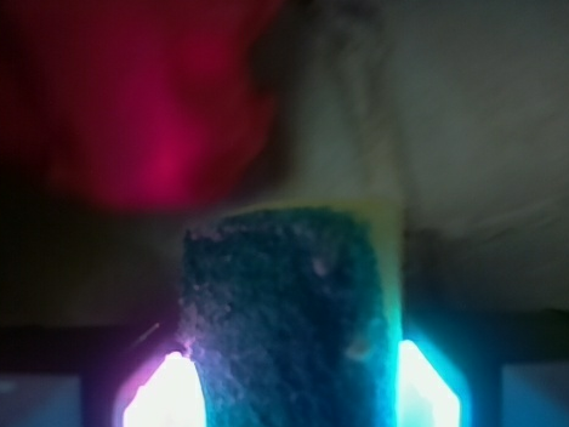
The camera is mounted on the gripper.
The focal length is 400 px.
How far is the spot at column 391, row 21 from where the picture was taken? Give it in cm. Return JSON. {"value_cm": 7.6}
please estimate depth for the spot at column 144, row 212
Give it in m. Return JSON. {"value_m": 0.082}
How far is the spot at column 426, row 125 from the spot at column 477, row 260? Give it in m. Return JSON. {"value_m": 0.027}
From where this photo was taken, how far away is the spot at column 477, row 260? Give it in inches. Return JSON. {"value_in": 2.9}
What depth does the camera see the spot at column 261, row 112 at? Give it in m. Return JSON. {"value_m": 0.081}
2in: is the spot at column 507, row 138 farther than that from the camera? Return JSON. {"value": true}
